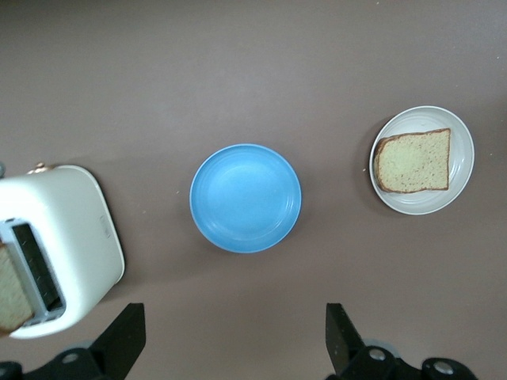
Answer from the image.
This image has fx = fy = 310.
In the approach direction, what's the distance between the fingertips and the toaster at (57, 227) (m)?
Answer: Close to 0.244 m.
